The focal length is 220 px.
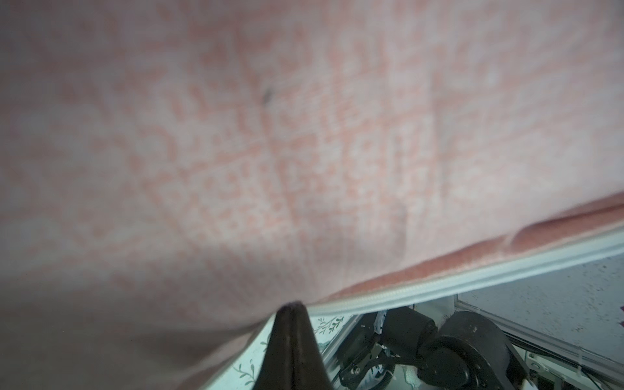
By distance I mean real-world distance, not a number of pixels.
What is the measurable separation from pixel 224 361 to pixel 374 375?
0.299 meters

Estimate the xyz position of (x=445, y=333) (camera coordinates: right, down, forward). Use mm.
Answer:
(169, 153, 253)

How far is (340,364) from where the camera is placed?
28.6cm

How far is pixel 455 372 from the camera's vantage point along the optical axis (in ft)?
0.778

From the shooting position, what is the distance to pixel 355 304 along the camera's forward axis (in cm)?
8.8

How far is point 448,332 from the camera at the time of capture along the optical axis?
253 millimetres

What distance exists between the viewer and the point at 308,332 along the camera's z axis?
0.074 metres

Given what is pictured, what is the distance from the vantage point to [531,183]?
51mm

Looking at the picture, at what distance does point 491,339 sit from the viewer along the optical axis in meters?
0.245

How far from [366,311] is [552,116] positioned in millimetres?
79

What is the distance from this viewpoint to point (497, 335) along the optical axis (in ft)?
0.823

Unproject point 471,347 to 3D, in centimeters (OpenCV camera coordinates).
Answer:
(18.3, 15.5, 23.2)

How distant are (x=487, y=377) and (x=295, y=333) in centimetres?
27.8

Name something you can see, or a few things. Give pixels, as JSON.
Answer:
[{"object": "white zip", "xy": [438, 287]}]

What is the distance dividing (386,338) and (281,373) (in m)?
0.310
